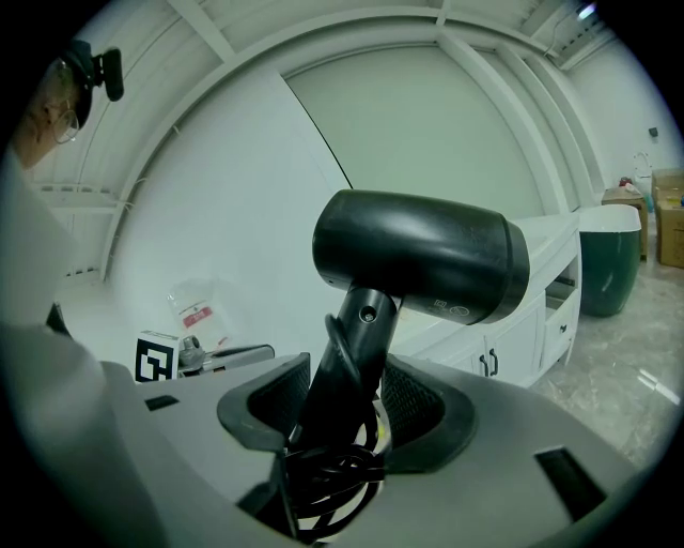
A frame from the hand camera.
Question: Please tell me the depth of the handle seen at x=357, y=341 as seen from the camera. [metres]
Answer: 0.091m

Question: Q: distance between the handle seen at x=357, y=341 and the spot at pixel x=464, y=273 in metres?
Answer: 0.070m

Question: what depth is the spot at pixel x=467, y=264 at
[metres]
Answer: 0.070m

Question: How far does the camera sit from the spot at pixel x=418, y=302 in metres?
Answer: 0.096m

